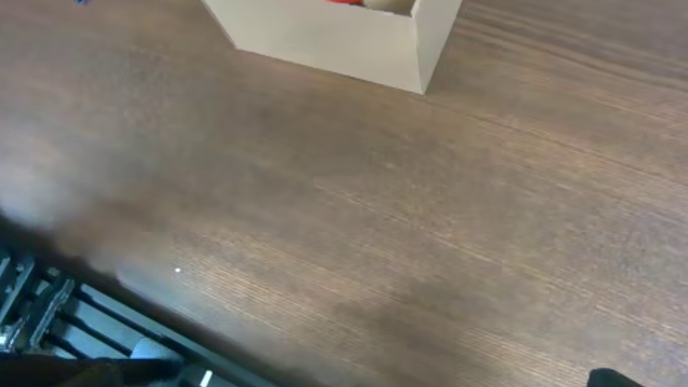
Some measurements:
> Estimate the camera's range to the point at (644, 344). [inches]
12.2 inches
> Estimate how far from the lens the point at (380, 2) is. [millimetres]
451 millimetres
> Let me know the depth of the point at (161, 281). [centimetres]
41.0 centimetres
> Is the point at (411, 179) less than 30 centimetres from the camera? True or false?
false
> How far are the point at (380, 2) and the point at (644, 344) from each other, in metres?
0.355 metres
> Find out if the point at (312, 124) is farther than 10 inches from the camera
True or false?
true
